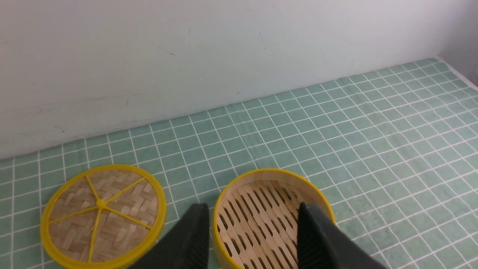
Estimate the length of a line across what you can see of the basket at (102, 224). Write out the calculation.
Actual span ~ 22.5 cm
Opposite edges: (42, 216), (164, 216)
Apparent span = 164 - 42 = 122 px
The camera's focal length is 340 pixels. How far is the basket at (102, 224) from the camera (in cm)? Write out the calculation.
Depth = focal length * actual span / apparent span = 340 * 22.5 / 122 = 62.7 cm
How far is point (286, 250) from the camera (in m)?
0.61
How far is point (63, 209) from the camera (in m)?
0.64
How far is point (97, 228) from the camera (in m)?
0.61
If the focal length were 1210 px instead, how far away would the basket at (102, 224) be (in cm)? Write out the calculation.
Depth = focal length * actual span / apparent span = 1210 * 22.5 / 122 = 223.2 cm
